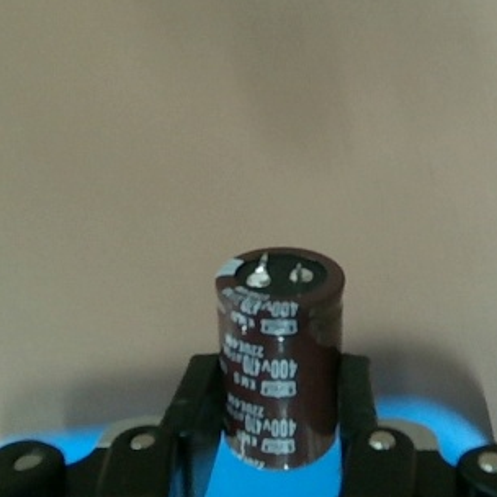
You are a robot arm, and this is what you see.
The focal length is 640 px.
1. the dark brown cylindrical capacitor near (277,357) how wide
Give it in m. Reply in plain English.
Width-wise, the dark brown cylindrical capacitor near (277,357) comes in at 0.027 metres.
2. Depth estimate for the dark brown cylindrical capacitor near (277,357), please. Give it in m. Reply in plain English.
The dark brown cylindrical capacitor near (277,357) appears at a camera distance of 0.138 metres.
